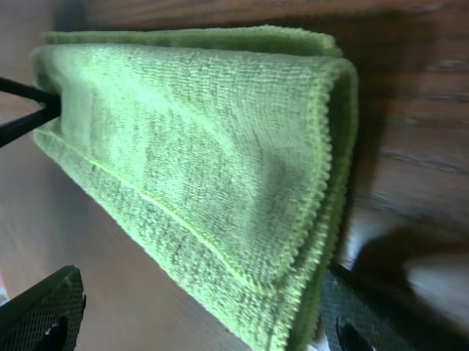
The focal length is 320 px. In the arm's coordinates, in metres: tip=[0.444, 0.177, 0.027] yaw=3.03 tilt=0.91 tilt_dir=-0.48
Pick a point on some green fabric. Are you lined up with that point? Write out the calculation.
Green fabric: pixel (201, 135)
Spot straight below the gripper: (249, 268)
Gap right in the picture ≈ -0.033 m
Gap up in the picture ≈ 0.046 m
Picture right, in the arm's axes = (cos(yaw), sin(yaw)) = (cos(3.03), sin(3.03)) = (-0.994, 0.111)
Picture up, in the arm's axes = (-sin(yaw), cos(yaw)) = (-0.111, -0.994)
Move = gap right · picture right + gap up · picture up = -0.033 · (-0.994, 0.111) + 0.046 · (-0.111, -0.994) = (0.028, -0.049) m
Goal = tip + move = (0.444, 0.177) + (0.028, -0.049) = (0.472, 0.128) m
Distance to move = √(0.028² + (-0.049)²) = 0.056 m
Lined up (within 0.02 m)? 0.056 ≥ 0.02, so no
